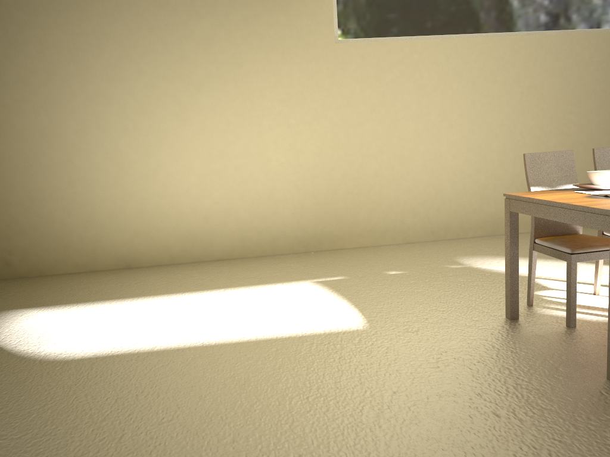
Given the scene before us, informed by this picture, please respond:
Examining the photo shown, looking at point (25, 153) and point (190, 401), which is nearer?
point (190, 401)

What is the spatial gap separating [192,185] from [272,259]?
45.2 inches

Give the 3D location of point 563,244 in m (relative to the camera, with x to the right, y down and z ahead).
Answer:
(1.55, 0.09, 3.16)

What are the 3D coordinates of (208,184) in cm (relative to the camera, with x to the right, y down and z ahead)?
(-102, -46, 558)

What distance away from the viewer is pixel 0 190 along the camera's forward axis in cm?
532

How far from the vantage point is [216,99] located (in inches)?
215

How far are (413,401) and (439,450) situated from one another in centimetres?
39

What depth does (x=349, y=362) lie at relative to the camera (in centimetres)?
282

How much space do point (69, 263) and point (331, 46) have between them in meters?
3.55

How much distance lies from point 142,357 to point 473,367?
1847 millimetres

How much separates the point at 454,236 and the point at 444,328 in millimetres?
2968

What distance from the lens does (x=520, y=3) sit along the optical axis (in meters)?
5.85

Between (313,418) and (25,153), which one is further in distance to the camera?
(25,153)

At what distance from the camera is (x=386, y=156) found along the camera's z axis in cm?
578

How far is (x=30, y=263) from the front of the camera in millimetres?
5451

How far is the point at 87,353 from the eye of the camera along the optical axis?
3199mm

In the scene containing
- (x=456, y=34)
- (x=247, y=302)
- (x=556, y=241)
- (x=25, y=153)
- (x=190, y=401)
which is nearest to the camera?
(x=190, y=401)

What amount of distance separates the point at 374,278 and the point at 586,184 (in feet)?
6.10

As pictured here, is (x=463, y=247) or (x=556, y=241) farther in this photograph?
(x=463, y=247)

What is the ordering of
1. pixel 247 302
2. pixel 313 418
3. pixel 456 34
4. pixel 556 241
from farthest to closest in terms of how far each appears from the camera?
pixel 456 34 > pixel 247 302 > pixel 556 241 > pixel 313 418

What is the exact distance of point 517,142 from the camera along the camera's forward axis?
596 cm

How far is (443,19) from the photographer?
18.9 feet

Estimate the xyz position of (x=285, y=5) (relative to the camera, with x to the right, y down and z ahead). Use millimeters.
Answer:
(-199, -2289, 5420)
